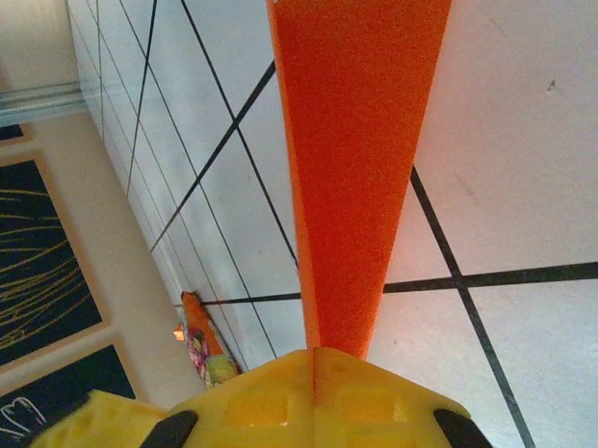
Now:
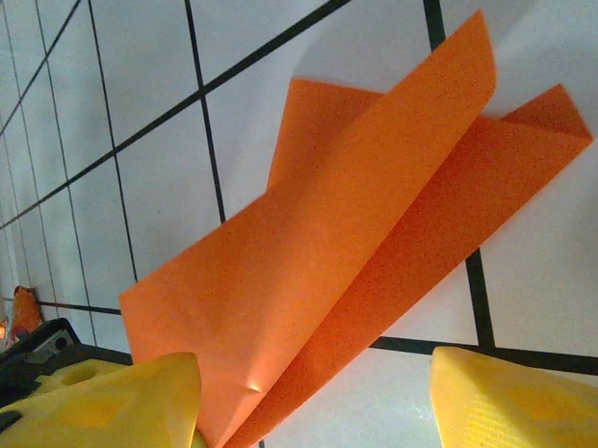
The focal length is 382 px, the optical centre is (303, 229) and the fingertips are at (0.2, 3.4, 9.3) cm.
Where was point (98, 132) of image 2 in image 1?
[213, 116]
